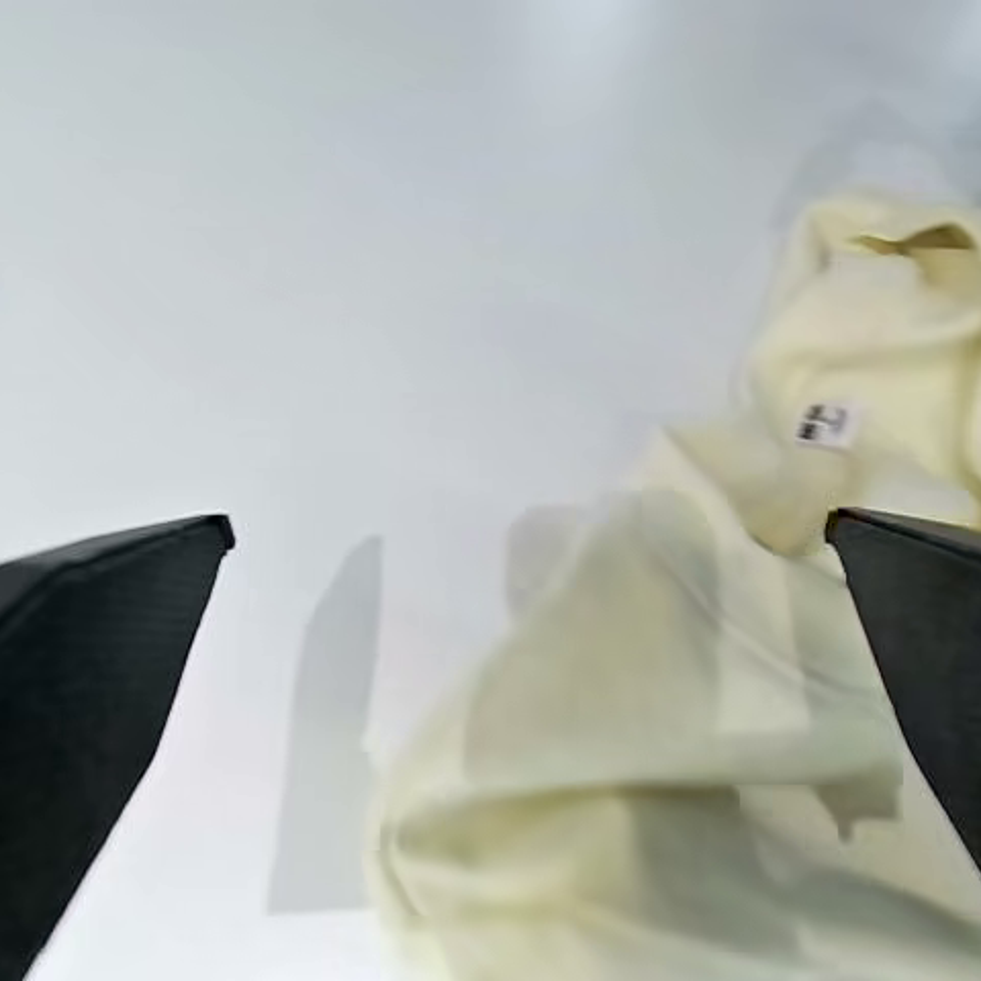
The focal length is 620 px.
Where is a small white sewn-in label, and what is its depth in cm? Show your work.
Pixel: (828, 424)
Edge pixels: (800, 418), (857, 429)
Size in pixels = sqrt((857 - 800)**2 + (429 - 418)**2) = 58 px
Real size ~ 1.6 cm
Depth = focal length * real size / size in pixels = 620 * 1.6 / 58 = 17.1 cm
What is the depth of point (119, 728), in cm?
7.5
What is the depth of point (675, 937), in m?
0.093
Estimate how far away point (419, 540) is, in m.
0.161
